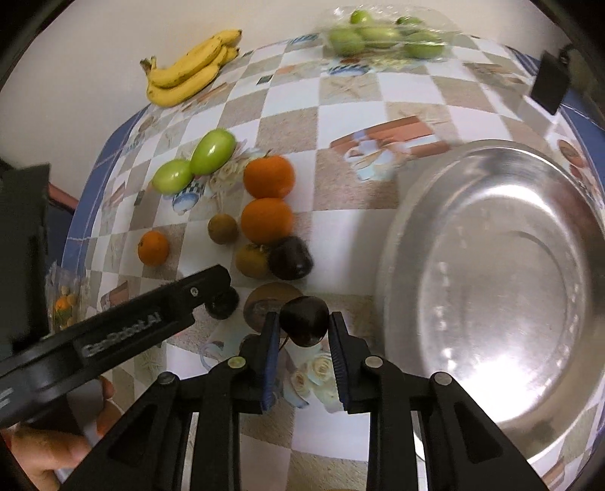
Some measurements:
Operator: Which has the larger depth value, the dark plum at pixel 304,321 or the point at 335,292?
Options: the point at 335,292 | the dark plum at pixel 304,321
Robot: the point at 335,292
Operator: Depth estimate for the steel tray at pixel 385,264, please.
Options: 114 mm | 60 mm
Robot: 114 mm
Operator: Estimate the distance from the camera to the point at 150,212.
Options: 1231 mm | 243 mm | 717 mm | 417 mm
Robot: 243 mm
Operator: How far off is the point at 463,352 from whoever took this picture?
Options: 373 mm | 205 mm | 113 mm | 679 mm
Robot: 113 mm
